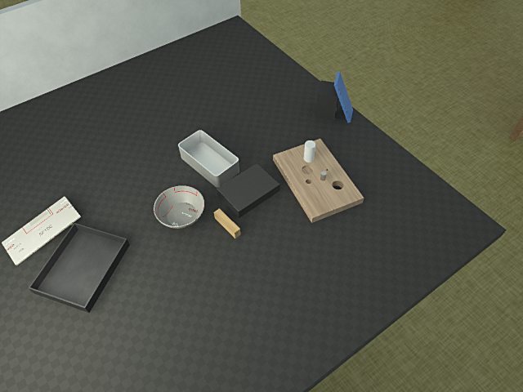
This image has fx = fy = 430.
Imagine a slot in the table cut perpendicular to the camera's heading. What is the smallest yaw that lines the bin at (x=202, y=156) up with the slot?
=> approx. 45°
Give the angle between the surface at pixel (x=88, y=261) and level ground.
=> approx. 0°
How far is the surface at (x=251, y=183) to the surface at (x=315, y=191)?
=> approx. 140 millimeters
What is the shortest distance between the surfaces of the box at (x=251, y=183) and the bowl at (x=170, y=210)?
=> approx. 41 millimeters
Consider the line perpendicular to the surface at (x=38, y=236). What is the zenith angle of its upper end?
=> approx. 8°
